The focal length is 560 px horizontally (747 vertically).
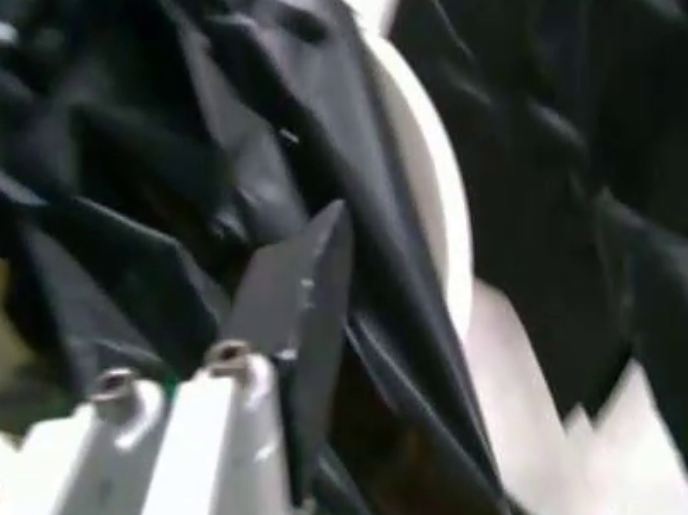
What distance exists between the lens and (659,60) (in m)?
0.362

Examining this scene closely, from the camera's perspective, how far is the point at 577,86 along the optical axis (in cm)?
41.2

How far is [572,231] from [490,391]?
193mm

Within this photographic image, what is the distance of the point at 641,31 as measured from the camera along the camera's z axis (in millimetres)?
369

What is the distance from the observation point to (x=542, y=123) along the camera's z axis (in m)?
0.436

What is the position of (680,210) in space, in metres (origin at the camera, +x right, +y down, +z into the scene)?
(0.230, -0.024, 0.354)

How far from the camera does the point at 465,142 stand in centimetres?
47.1

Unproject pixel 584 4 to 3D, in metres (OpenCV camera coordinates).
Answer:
(0.178, -0.141, 0.390)

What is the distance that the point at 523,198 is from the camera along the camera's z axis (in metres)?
0.469

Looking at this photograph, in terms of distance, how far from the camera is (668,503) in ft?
1.683

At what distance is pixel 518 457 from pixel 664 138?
0.327 metres

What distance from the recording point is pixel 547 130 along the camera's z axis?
0.436m

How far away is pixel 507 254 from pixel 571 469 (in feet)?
0.666

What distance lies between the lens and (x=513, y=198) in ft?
1.556

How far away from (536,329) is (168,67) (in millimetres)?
381

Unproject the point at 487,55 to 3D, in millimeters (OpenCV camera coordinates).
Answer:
(116, -122, 436)
